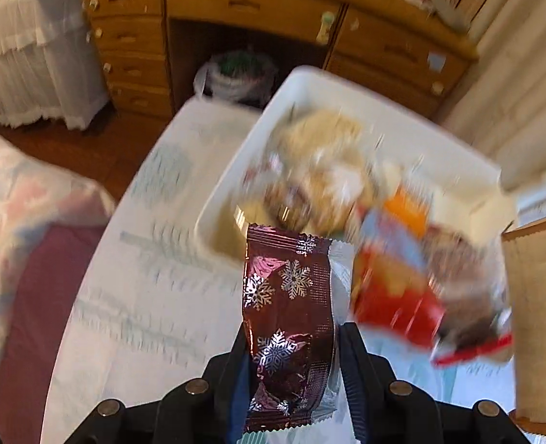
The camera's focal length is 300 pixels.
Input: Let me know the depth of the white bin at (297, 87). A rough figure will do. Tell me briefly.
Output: 319 millimetres.
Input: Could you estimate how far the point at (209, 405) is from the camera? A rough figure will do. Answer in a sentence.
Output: I'd estimate 70 millimetres.
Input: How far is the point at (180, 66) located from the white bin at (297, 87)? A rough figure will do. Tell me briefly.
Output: Roughly 807 millimetres.
